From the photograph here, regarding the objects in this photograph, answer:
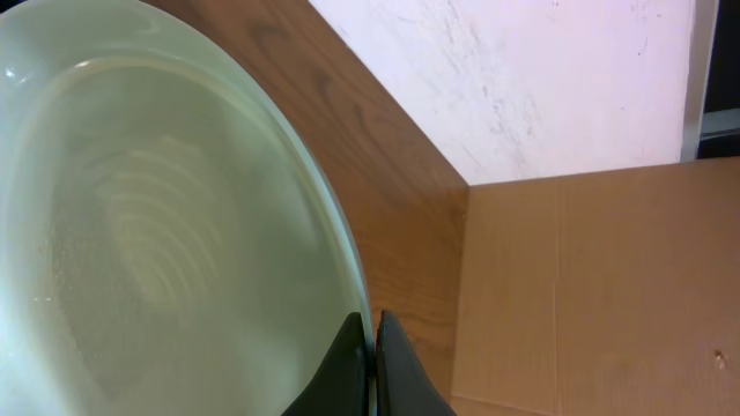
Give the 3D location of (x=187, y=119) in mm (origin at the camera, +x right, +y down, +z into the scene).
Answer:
(-59, -29, 124)

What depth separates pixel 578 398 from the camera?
0.549 m

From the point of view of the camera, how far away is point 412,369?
6.6 cm

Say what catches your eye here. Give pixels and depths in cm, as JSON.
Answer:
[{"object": "pale blue-green plate", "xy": [152, 232], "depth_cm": 13.5}, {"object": "cardboard box", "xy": [590, 290], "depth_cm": 59.6}]

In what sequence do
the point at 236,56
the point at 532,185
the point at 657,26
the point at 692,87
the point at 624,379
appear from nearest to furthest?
1. the point at 236,56
2. the point at 657,26
3. the point at 692,87
4. the point at 624,379
5. the point at 532,185

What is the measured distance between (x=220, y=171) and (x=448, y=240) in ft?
1.983

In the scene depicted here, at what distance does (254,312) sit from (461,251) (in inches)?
25.62

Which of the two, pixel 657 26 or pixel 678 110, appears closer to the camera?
pixel 657 26

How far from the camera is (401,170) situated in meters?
0.581

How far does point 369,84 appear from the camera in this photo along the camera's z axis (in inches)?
20.92

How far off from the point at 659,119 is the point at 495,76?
9.53 inches

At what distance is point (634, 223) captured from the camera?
0.597 meters

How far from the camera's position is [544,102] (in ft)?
1.737

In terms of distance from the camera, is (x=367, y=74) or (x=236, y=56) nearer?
(x=236, y=56)

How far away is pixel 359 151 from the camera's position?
0.496 meters

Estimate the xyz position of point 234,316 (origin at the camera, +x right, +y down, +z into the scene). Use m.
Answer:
(-0.046, 0.038, 0.130)

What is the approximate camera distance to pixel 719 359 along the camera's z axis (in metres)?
0.485

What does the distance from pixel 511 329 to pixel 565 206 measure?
239 millimetres
